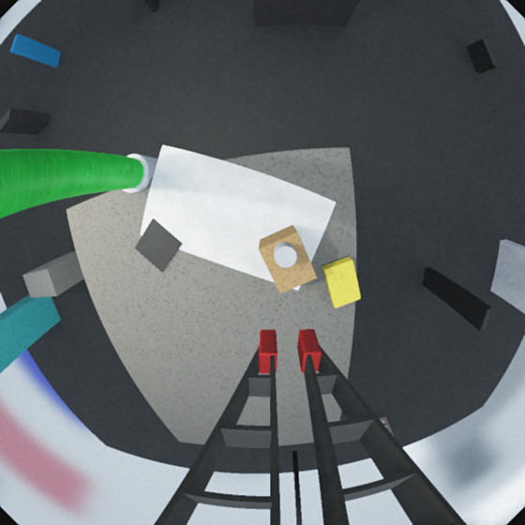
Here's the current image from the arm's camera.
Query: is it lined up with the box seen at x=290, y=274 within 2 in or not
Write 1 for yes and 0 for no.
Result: 0
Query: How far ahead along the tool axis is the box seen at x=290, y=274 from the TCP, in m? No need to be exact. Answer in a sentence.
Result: To be level with the box seen at x=290, y=274, the gripper must still advance 0.30 m.
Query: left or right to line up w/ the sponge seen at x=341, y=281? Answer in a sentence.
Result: Measured against the claw, the sponge seen at x=341, y=281 lies right.
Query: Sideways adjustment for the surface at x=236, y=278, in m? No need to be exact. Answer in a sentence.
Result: To be in line with the surface at x=236, y=278, the fingertips should slide 0.08 m left.
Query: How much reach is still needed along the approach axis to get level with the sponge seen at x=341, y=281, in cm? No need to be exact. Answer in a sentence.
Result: In the gripper's forward direction, the gap from the tips to the sponge seen at x=341, y=281 measures 35 cm.
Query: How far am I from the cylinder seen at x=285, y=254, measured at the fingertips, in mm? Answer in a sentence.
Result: Measured at the fingertips, my distance to the cylinder seen at x=285, y=254 is 272 mm.
